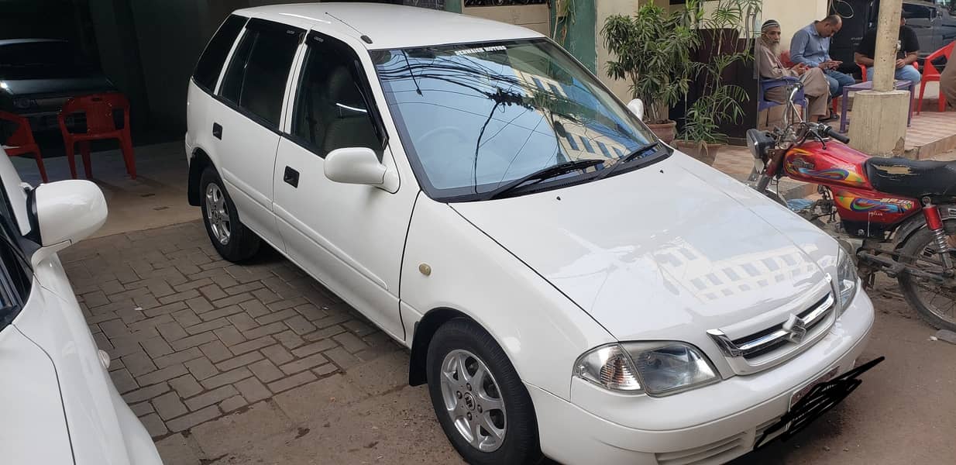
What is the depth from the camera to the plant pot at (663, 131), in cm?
706.2
